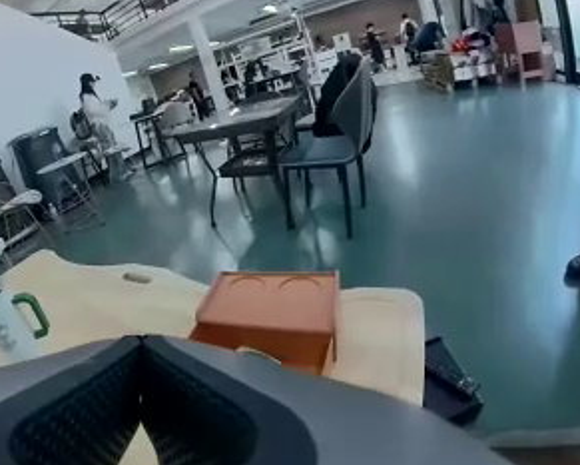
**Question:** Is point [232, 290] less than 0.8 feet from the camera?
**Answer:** No

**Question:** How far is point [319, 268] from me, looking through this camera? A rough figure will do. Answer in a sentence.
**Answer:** The camera is 5 feet from point [319, 268].

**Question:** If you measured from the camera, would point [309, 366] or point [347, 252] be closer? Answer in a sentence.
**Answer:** Point [309, 366] sits closer.

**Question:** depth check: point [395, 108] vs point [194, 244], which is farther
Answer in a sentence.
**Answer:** Point [395, 108] is the farther one.

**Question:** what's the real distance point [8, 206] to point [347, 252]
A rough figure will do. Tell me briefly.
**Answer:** 8 feet or so.

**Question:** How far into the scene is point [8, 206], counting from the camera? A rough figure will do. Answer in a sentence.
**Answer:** I'd estimate 6 feet.

